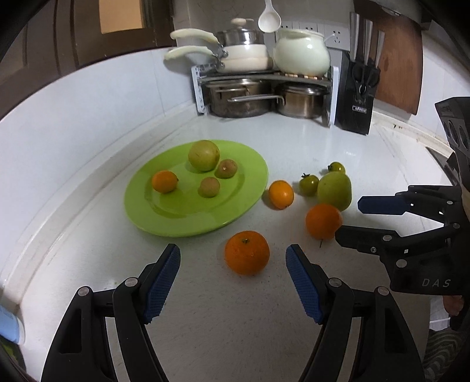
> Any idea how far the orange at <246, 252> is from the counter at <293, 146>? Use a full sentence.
The estimated distance from the counter at <293, 146> to the orange at <246, 252> is 265 millimetres.
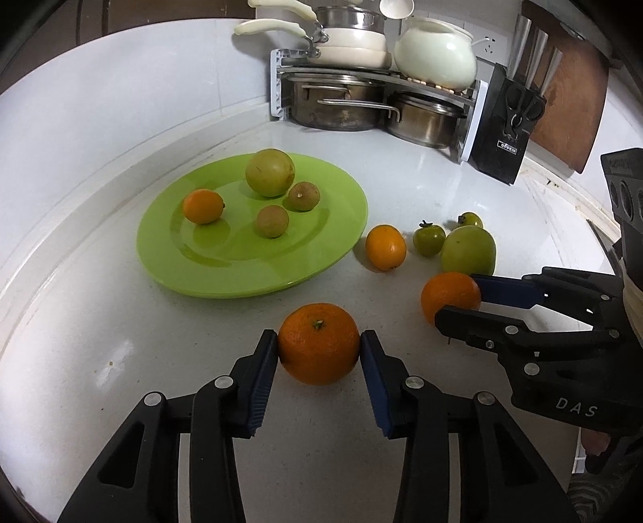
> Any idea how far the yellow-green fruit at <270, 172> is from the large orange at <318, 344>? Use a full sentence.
The estimated distance from the large orange at <318, 344> to the yellow-green fruit at <270, 172> is 172 millimetres.
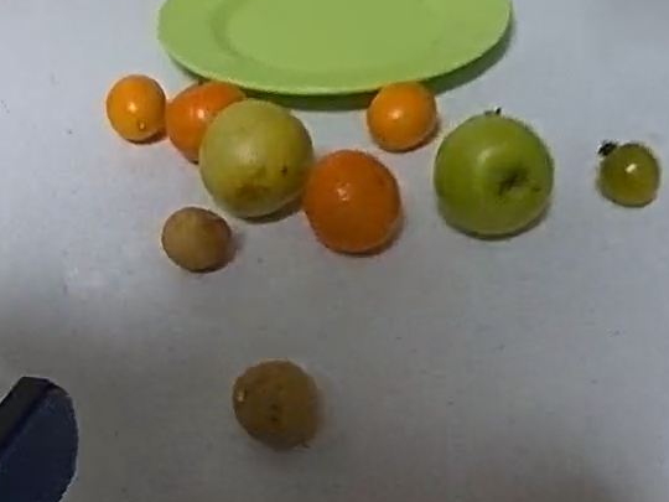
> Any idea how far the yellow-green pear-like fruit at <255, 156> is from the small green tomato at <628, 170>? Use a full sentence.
The estimated distance from the small green tomato at <628, 170> to the yellow-green pear-like fruit at <255, 156> is 162 millimetres.
